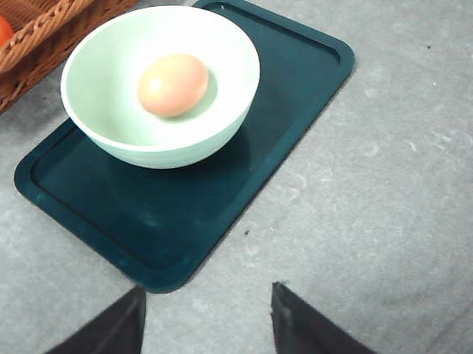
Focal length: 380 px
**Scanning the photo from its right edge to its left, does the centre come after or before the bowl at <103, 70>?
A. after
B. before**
B. before

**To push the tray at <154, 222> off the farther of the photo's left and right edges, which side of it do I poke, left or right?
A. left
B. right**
A. left

